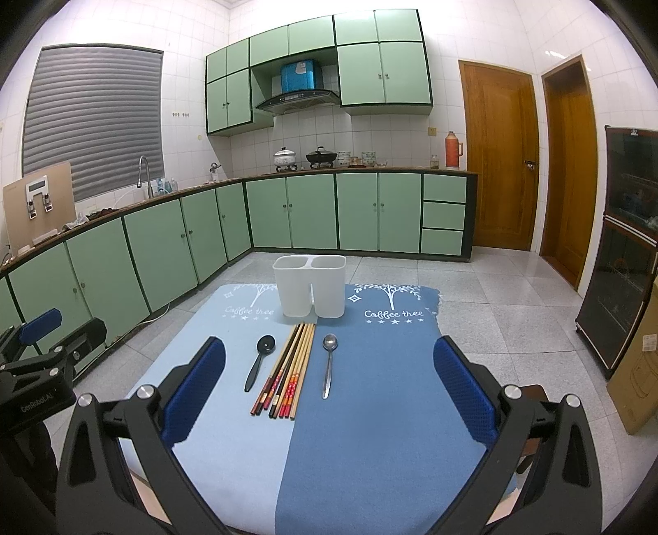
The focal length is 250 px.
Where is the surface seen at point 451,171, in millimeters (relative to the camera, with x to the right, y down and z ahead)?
(969, -777, 1744)

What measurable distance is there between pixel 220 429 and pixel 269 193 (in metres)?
2.258

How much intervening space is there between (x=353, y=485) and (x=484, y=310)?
4.839ft

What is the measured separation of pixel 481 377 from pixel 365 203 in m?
2.097

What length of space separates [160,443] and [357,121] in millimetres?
2730

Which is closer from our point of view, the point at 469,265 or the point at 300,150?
the point at 469,265

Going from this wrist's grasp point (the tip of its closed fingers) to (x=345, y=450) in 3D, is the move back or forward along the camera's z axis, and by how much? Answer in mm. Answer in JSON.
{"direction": "forward", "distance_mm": 135}

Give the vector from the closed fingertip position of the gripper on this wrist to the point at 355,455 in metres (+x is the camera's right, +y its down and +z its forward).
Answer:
(0.031, 0.201, 0.127)

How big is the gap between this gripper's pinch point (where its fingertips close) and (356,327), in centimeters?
39.7

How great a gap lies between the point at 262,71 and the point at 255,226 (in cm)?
173.8

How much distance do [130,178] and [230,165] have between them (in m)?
1.455

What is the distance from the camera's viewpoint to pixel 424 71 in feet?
4.957

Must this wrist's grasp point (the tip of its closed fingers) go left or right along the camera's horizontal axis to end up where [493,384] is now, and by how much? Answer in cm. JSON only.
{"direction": "right", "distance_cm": 5.9}

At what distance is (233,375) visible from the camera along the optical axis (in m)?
0.394

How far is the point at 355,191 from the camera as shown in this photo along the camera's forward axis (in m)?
2.056

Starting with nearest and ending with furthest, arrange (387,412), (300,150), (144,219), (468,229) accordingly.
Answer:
1. (387,412)
2. (144,219)
3. (468,229)
4. (300,150)

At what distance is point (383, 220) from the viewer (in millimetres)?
2087

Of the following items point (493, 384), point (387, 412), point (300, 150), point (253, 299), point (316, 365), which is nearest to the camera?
point (493, 384)

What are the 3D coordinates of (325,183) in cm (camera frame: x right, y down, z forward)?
(-4.0, -73.9, 210.1)

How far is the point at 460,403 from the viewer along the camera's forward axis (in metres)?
0.082

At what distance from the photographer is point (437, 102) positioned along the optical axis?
6.354ft

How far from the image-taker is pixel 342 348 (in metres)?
0.457

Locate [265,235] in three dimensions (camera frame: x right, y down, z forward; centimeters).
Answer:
(-65.1, -33.9, 248.7)

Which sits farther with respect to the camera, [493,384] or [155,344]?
[155,344]

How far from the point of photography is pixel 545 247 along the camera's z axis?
2009 mm

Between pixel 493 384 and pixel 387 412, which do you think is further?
pixel 387 412

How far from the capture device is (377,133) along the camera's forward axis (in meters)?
2.260
